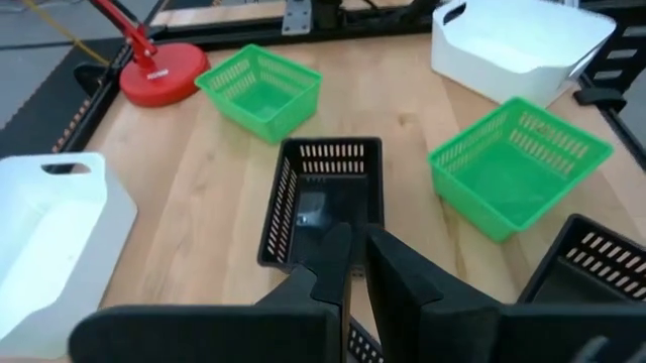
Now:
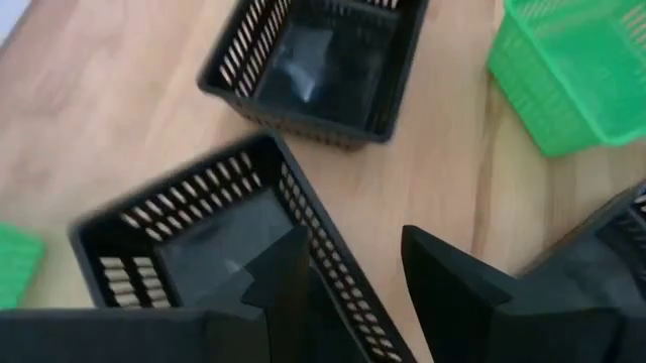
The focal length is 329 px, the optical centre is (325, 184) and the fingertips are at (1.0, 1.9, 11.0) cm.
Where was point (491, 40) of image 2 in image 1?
[431, 178]
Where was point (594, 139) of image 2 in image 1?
[512, 229]
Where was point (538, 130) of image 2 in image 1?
[483, 228]
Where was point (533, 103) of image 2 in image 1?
[471, 212]
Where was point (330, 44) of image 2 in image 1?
[327, 201]
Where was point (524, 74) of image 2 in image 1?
[457, 196]
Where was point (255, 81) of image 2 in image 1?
[286, 244]
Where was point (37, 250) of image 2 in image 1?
out of view
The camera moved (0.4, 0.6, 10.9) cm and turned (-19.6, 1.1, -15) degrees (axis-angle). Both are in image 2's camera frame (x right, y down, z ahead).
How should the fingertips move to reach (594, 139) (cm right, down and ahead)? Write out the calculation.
Match in image 1: (512, 229)
Lens distortion: small
Corrected for the turn = (512, 229) rotated by (19.6, -1.1, 15) degrees = (499, 162)
Shift in x = 499 - 594 = -95 px
Pixels from centre = 499 - 325 = 174 px
Depth = (focal length * move right - pixels from centre * move ahead) / shift = (329 * 0.4 - 174 * 10.9) / (-95) = (131.6 - 1896.6) / (-95) = -1765 / (-95) = 18.6 cm
Right of the camera ≈ 15.4 cm
Down from the camera ≈ -2.6 cm
Offset = (right, down, depth) - fingertips = (15.4, -2.6, 18.6) - (1.0, 1.9, 11.0) = (14.4, -4.5, 7.6) cm
Would the fingertips close on that exact spot? no
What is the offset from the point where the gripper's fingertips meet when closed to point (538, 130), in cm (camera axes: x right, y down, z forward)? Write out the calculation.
Match in image 1: (483, 228)
Lens distortion: small
Corrected for the turn = (483, 228) rotated by (19.6, -1.1, 15) degrees = (472, 154)
Shift in x = 472 - 538 = -66 px
Pixels from centre = 472 - 325 = 147 px
Depth = (focal length * move right - pixels from centre * move ahead) / shift = (329 * 0.4 - 147 * 10.9) / (-66) = (131.6 - 1602.3) / (-66) = -1470.7 / (-66) = 22.3 cm
Right of the camera ≈ 14.6 cm
Down from the camera ≈ -3.7 cm
Offset = (right, down, depth) - fingertips = (14.6, -3.7, 22.3) - (1.0, 1.9, 11.0) = (13.6, -5.6, 11.3) cm
Would the fingertips close on that exact spot? no
